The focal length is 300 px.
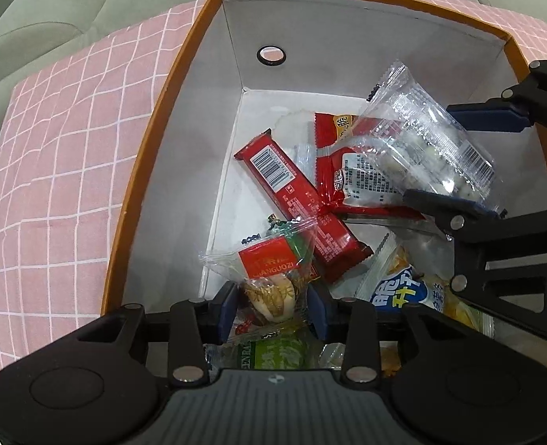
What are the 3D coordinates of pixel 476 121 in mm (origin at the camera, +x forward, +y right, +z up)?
(125, 110, 54)

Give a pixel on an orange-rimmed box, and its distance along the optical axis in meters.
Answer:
(164,104), 0.123 meters

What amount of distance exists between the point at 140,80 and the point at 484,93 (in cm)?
33.2

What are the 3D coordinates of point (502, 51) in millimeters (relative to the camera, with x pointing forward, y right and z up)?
(138, 168, 125)

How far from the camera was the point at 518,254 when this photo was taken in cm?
8.2

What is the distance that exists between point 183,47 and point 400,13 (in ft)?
0.463

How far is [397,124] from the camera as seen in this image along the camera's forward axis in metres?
0.147

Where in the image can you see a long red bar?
[298,199]

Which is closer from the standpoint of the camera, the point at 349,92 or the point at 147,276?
the point at 147,276

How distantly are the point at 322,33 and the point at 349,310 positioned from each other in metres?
0.187

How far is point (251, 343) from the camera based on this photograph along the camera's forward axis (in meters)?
0.155

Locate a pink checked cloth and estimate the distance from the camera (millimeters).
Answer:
[57, 160], 247 millimeters

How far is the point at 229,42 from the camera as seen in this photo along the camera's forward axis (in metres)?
0.190

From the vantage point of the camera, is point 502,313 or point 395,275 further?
point 395,275

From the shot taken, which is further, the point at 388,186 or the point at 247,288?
the point at 388,186

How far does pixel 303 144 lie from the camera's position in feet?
0.771

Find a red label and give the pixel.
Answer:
[270, 270]

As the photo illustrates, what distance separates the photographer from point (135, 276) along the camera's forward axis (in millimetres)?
117

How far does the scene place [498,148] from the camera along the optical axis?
0.547 ft

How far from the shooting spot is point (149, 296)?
130 mm

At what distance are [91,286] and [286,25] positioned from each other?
0.842 ft

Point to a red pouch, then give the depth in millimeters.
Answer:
(338,175), 192 millimeters
